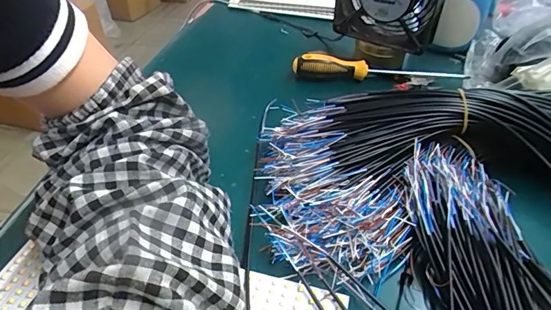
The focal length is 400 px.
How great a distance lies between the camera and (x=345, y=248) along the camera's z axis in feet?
0.96

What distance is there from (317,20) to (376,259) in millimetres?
434

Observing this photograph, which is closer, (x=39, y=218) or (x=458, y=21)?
(x=39, y=218)

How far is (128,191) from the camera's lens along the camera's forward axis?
0.22m

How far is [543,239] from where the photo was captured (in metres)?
0.31

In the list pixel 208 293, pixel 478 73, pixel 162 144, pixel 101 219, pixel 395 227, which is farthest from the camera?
pixel 478 73

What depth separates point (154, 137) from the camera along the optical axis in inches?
10.21

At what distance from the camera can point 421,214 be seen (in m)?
0.29

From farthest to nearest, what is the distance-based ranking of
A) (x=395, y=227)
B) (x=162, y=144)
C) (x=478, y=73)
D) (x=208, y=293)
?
(x=478, y=73)
(x=395, y=227)
(x=162, y=144)
(x=208, y=293)

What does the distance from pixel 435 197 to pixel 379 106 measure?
9.6 centimetres

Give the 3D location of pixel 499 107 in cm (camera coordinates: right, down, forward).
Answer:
(18.3, -3.9, 32.8)

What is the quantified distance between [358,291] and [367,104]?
169mm

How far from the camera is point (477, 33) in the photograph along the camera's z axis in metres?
0.49

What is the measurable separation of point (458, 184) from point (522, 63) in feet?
0.74

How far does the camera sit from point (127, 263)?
0.574 feet

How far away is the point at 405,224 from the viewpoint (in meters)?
0.29

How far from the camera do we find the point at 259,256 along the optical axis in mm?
295

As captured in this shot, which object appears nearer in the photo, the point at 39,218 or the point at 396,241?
the point at 39,218

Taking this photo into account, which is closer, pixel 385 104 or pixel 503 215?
pixel 503 215

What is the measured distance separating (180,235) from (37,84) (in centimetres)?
12.1

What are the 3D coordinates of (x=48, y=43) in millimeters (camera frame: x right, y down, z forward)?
(-127, -63, 225)

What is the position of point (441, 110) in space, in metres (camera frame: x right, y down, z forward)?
(0.139, -0.037, 0.336)

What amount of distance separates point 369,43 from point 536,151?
0.764 ft
